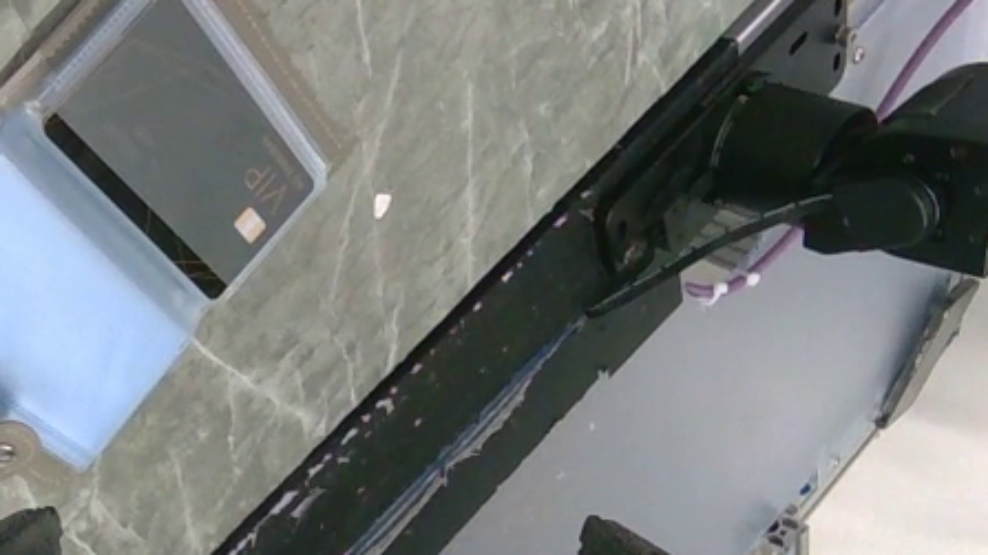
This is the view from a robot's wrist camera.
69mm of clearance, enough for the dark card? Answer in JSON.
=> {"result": true}
